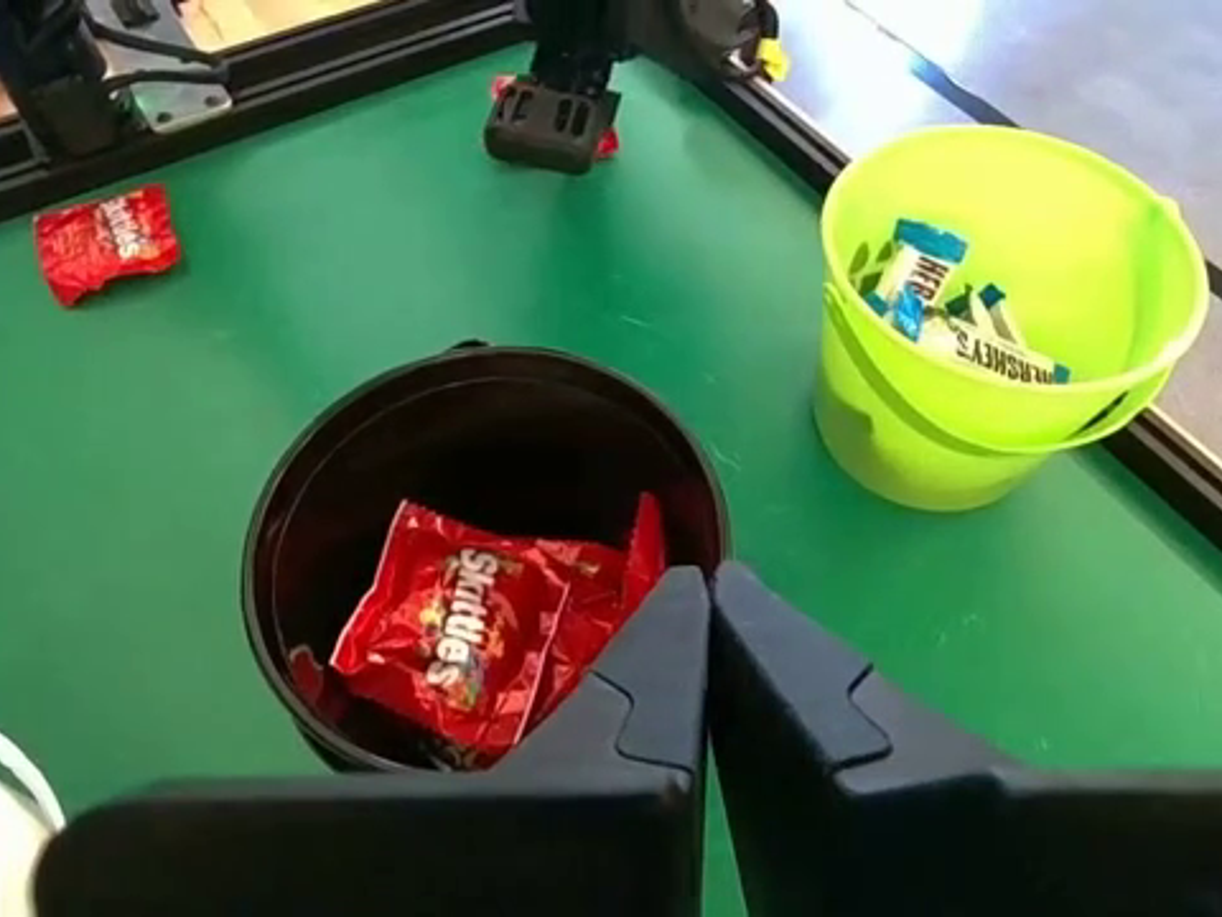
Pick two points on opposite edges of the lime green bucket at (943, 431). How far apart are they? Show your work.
Physical span ≈ 13.3 cm
Edges: (829, 312), (1200, 328)
Span in pixels = sqrt((1200 - 829)^2 + (328 - 312)^2) = 371 px
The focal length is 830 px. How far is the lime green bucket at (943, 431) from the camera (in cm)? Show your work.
Depth = focal length * physical span / span in pixels = 830 * 13.3 / 371 = 29.8 cm
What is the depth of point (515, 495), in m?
0.34
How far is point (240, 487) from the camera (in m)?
0.39
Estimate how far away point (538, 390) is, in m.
0.30
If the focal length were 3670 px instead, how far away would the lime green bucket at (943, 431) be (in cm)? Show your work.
Depth = focal length * physical span / span in pixels = 3670 * 13.3 / 371 = 131.6 cm
